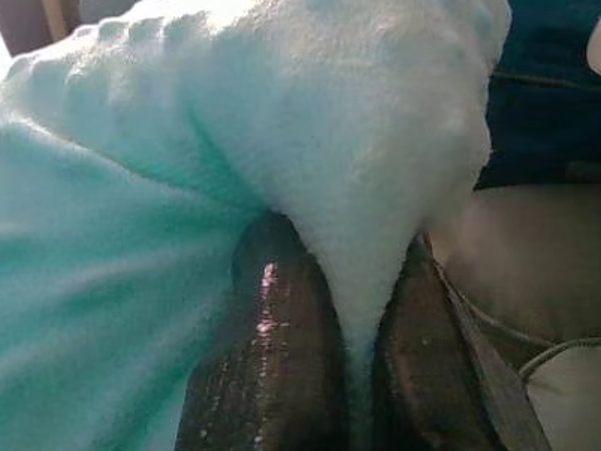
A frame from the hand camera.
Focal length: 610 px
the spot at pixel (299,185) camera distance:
79 mm
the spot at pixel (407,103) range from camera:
80 mm
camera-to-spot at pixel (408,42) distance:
91 mm
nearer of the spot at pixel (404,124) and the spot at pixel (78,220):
the spot at pixel (404,124)
